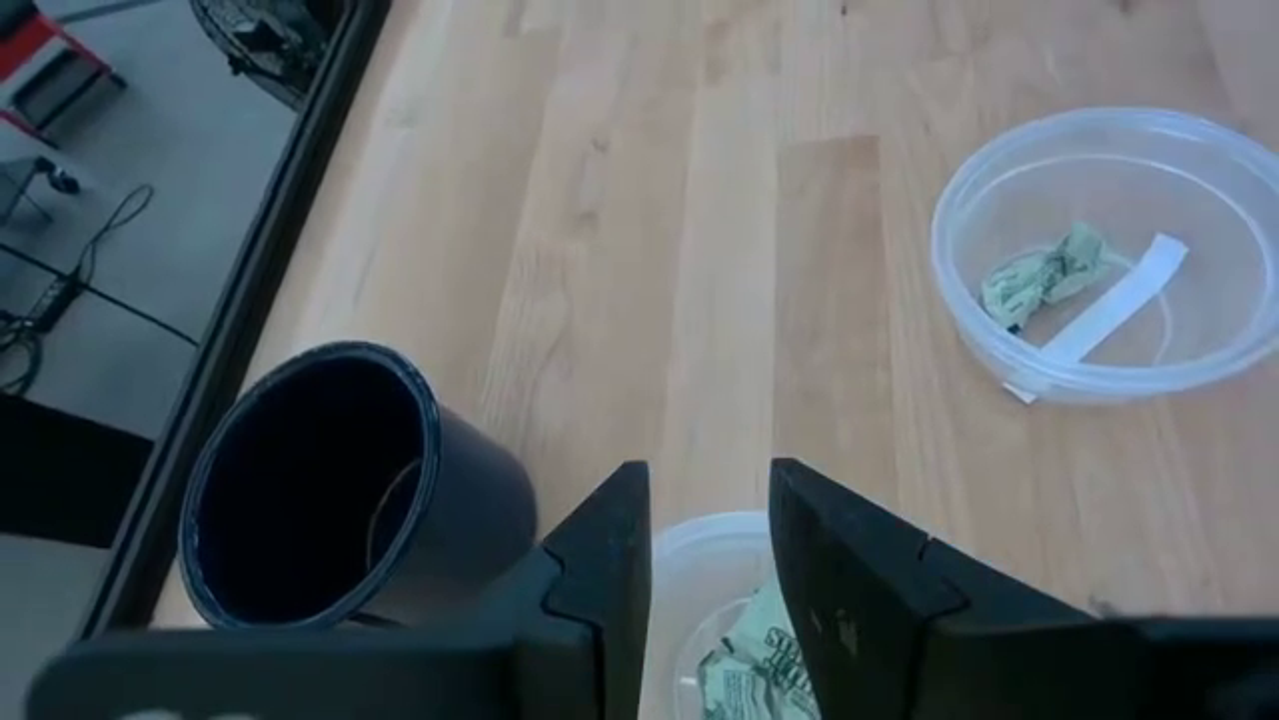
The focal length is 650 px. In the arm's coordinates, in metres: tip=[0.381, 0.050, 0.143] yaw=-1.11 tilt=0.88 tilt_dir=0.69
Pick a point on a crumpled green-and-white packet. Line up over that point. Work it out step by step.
Crumpled green-and-white packet: at (1056, 269)
Going straight down, the gripper lands at: (782, 610)
Gap right in the picture ≈ 0.119 m
Gap up in the picture ≈ 0.118 m
Picture right, in the arm's axes = (cos(yaw), sin(yaw)) = (cos(-1.11), sin(-1.11)) = (0.445, -0.896)
Picture up, in the arm's axes = (-sin(yaw), cos(yaw)) = (0.896, 0.445)
Move = gap right × picture right + gap up × picture up = 0.119 × (0.445, -0.896) + 0.118 × (0.896, 0.445) = (0.159, -0.054) m
Target = tip + move = (0.381, 0.050) + (0.159, -0.054) = (0.540, -0.004) m
Length of the move = √(0.159² + (-0.054)²) = 0.168 m
Lined up before moving (within 0.02 m)? 0.168 ≥ 0.02, so no
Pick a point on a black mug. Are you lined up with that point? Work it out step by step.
Black mug: at (328, 491)
Going straight down, the gripper lands at: (782, 610)
Gap right in the picture ≈ -0.181 m
Gap up in the picture ≈ 0.050 m
Picture right, in the arm's axes = (cos(yaw), sin(yaw)) = (cos(-1.11), sin(-1.11)) = (0.445, -0.896)
Picture up, in the arm's axes = (-sin(yaw), cos(yaw)) = (0.896, 0.445)
Move = gap right × picture right + gap up × picture up = -0.181 × (0.445, -0.896) + 0.050 × (0.896, 0.445) = (-0.036, 0.184) m
Target = tip + move = (0.381, 0.050) + (-0.036, 0.184) = (0.345, 0.234) m
Length of the move = √((-0.036)² + 0.184²) = 0.187 m
Lined up (within 0.02 m)? 0.187 ≥ 0.02, so no
